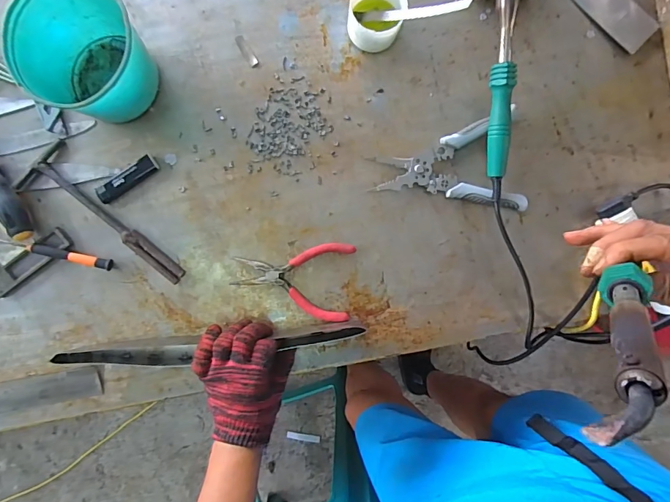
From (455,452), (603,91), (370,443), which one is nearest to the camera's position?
(603,91)

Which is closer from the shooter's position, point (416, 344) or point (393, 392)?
point (416, 344)

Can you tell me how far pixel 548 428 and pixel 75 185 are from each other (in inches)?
27.84

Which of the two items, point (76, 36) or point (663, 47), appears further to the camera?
point (663, 47)

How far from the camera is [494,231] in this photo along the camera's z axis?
535 millimetres

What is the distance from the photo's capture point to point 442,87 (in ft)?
1.738

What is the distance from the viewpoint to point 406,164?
51.8cm

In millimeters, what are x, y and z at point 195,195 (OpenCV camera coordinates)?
(-175, -70, 515)

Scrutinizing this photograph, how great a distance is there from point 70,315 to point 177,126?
27.1cm

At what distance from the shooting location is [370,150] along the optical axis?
0.520 m

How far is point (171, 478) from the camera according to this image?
1.274 meters

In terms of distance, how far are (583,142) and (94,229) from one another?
62.5cm

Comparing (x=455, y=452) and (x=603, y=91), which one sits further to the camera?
(x=455, y=452)

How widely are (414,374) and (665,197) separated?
80.1 centimetres

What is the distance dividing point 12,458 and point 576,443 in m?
1.468

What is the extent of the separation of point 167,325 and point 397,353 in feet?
0.962

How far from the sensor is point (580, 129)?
0.539m

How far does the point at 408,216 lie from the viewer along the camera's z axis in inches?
20.76

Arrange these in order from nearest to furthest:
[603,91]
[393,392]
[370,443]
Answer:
1. [603,91]
2. [370,443]
3. [393,392]

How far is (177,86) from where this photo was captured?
1.698 feet

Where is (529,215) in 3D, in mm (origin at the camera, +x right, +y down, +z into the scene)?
(248, -45, 537)

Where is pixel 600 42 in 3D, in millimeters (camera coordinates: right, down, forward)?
(337, -266, 538)

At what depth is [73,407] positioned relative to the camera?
1.669ft
